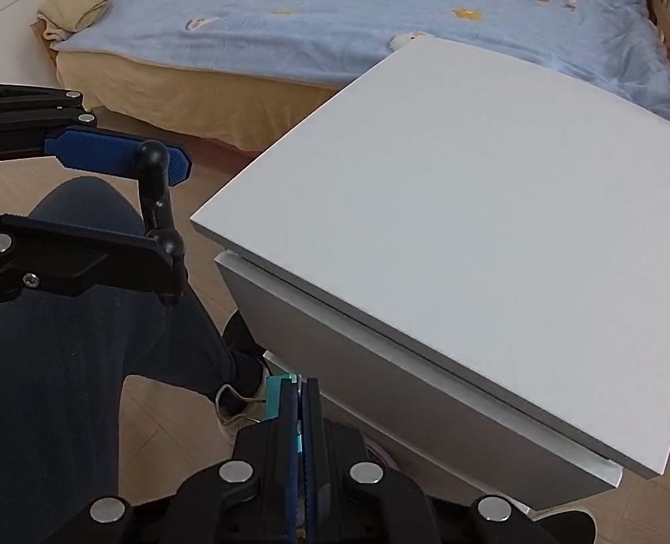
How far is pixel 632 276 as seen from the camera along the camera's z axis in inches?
8.64

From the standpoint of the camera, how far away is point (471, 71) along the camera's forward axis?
1.272 ft

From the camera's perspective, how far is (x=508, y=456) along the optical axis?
0.254m

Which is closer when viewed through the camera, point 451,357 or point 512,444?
point 451,357

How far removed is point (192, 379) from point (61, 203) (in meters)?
0.266

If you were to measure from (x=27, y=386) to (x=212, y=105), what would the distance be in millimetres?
791

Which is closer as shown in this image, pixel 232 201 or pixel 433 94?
pixel 232 201

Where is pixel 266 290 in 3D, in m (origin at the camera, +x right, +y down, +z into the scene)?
(-0.050, 0.014, 0.299)

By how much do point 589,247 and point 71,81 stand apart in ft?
5.431

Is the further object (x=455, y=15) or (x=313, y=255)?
(x=455, y=15)

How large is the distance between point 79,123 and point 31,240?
7.0 centimetres

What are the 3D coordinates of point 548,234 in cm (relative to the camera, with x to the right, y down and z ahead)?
(14.2, -2.6, 24.6)

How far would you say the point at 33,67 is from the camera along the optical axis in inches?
56.77

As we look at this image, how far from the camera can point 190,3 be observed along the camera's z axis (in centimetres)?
95.1

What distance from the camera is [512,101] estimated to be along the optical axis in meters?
0.347

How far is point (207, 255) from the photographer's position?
93.8 centimetres

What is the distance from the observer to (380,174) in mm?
294

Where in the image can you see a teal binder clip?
(273, 395)
